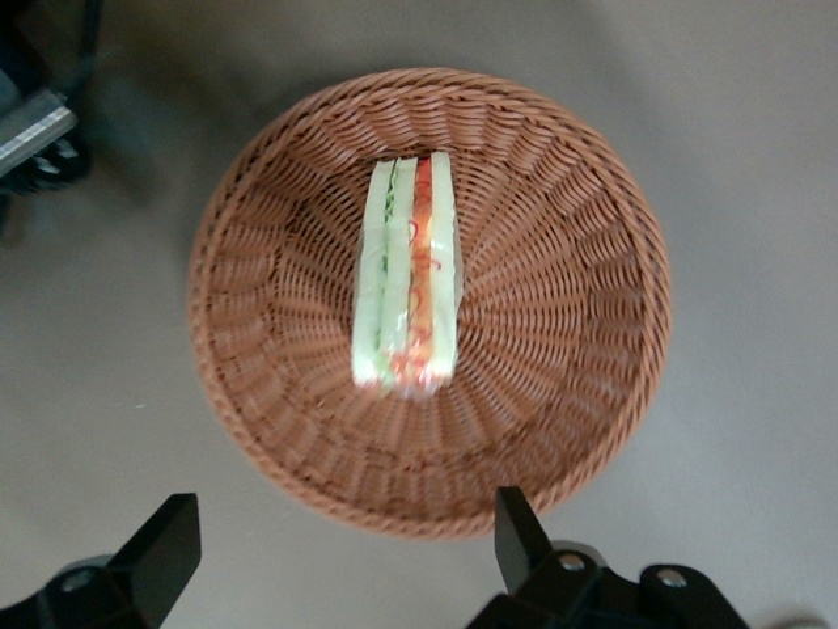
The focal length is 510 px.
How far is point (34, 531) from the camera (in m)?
0.411
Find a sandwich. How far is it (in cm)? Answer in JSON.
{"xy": [406, 274], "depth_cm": 26.5}
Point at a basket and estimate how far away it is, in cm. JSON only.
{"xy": [550, 262], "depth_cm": 34.2}
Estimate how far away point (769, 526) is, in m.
0.396
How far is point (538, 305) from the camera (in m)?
0.346
